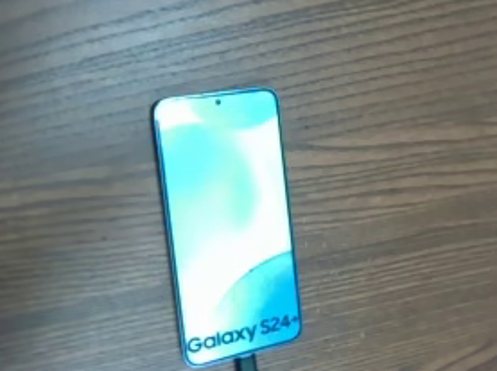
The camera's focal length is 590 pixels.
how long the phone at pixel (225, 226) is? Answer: 15.7 cm
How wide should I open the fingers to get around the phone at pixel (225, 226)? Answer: 7.4 cm
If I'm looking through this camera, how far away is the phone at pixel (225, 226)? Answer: 34.1 cm
